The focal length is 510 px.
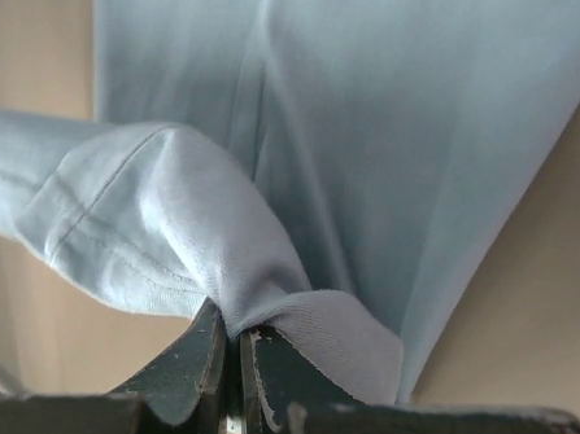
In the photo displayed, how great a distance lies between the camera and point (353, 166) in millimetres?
224

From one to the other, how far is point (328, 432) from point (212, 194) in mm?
129

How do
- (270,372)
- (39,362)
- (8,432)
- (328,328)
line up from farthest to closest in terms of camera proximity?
(39,362) → (328,328) → (270,372) → (8,432)

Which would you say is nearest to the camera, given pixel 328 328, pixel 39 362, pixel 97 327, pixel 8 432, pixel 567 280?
pixel 8 432

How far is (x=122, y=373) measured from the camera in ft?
1.281

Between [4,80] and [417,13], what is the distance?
322mm

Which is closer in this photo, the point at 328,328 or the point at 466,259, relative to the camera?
the point at 328,328

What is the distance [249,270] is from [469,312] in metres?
0.117

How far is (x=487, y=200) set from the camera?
0.647 ft

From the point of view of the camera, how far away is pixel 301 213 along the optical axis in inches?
9.41

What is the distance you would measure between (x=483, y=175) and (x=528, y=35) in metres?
0.050

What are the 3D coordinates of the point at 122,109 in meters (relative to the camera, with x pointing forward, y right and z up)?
(0.302, -0.102, 0.065)

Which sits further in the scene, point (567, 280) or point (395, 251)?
point (395, 251)

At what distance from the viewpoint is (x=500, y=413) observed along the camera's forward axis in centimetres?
3.4

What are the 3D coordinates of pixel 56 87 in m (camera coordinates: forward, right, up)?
(0.336, -0.159, 0.089)

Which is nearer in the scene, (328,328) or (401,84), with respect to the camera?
(328,328)

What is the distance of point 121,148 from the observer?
18.3 cm

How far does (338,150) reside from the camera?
22.6 centimetres

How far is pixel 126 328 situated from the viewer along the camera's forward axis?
1.207 ft

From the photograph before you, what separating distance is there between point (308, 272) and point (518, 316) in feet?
0.298

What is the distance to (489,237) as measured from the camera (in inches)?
7.89

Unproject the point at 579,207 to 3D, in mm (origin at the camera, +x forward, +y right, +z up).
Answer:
(181, 98, 3)

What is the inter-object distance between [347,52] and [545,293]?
0.396ft
